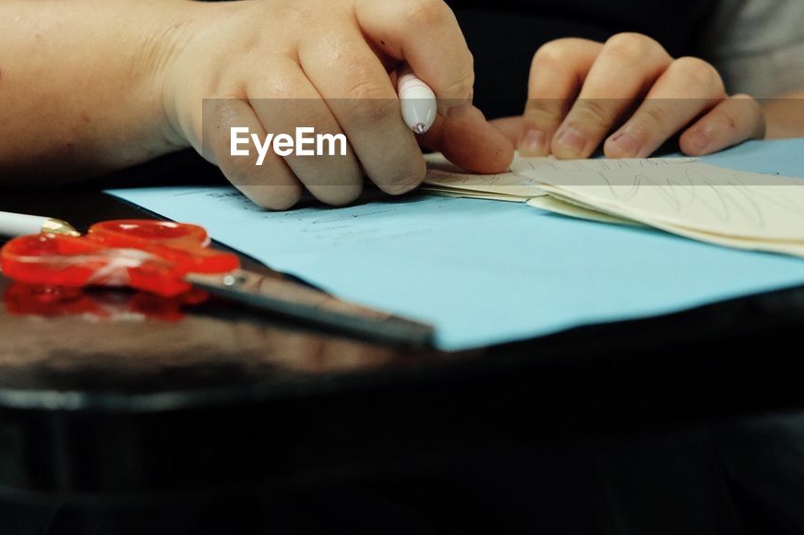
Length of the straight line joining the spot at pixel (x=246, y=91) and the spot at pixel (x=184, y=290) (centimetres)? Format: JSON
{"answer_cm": 11}
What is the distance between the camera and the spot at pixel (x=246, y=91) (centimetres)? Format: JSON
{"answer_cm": 48}
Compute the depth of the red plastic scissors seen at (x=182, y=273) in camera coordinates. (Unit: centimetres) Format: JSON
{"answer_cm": 38}
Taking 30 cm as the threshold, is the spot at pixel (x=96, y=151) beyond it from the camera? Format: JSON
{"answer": true}
